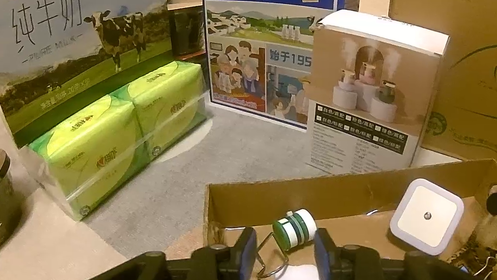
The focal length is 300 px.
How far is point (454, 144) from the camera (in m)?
0.40
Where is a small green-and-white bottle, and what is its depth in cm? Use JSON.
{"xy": [295, 228], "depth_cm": 26.4}
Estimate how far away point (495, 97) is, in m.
0.33
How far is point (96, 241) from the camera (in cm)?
26.7
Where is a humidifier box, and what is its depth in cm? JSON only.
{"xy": [374, 97], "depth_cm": 28.4}
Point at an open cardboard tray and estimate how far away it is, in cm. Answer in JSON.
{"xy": [334, 185], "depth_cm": 27.9}
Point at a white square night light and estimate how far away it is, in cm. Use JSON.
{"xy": [427, 216], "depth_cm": 26.3}
